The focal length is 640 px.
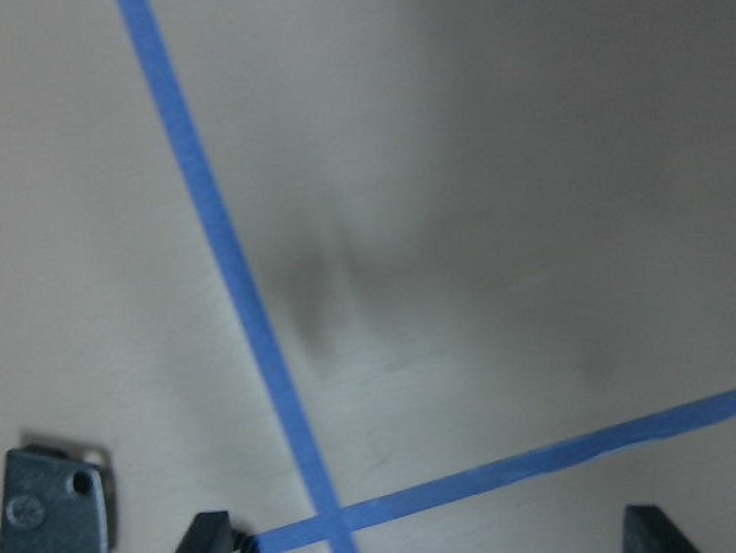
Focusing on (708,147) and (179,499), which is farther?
(179,499)

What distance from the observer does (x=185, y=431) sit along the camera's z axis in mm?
236

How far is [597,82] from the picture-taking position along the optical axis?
20.7cm

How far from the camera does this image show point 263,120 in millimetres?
215

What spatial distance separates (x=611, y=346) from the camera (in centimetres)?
22.0

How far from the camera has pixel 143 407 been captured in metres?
0.235

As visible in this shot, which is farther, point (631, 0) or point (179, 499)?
point (179, 499)

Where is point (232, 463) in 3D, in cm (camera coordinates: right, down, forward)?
(-5.0, 6.9, 23.7)

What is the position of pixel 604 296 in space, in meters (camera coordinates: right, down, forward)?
(0.080, 0.007, 0.218)

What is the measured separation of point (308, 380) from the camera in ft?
0.753

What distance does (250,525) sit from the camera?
0.240 meters

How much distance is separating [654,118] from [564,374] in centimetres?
8.9

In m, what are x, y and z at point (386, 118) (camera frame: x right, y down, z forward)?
(0.006, -0.052, 0.213)

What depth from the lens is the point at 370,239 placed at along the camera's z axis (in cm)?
22.0

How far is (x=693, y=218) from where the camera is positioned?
0.211 metres

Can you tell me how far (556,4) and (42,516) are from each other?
0.821 feet

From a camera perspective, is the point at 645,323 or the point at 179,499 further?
the point at 179,499

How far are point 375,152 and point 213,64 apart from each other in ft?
0.198

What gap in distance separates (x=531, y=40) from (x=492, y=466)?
5.72 inches

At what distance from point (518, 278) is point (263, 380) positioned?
9.7cm

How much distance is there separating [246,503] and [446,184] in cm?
13.8
